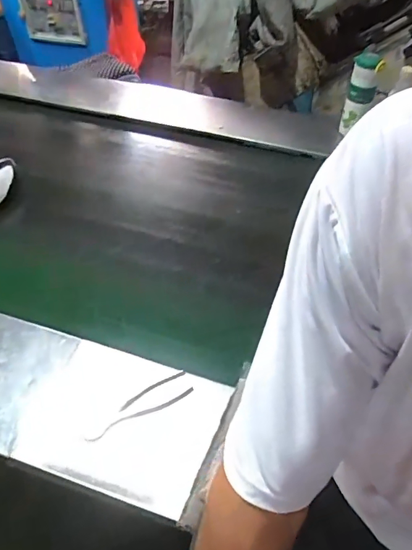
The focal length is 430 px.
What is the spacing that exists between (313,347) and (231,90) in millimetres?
1478

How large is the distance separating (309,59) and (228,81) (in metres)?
0.290

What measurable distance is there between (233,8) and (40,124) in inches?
31.07

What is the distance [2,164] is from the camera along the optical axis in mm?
1093

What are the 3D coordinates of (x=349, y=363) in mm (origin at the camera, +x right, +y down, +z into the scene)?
(90, 55, 270)

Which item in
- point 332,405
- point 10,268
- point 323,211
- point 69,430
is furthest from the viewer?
point 10,268

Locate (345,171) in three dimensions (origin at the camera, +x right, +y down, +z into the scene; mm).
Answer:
(79, -59, 242)

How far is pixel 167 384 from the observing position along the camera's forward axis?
0.759 m

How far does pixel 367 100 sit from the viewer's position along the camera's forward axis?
1.250 m

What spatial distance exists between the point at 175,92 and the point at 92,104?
28.7 centimetres

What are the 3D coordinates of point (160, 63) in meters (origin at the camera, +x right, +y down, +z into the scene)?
(-0.255, -1.201, 2.426)

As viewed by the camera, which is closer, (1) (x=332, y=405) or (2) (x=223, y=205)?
(1) (x=332, y=405)

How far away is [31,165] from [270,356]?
1.089 meters

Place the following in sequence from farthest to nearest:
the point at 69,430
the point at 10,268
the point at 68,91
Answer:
the point at 68,91, the point at 10,268, the point at 69,430

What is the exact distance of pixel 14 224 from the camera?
1161mm

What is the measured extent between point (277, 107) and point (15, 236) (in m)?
1.044

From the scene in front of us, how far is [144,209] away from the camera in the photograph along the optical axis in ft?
3.869

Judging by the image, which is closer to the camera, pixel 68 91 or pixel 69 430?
pixel 69 430

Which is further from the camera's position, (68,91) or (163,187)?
(68,91)

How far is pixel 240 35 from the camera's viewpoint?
1.542 meters

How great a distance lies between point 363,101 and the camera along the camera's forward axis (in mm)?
1242

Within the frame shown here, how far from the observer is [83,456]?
71.3cm

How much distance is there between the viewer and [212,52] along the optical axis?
1.538 meters
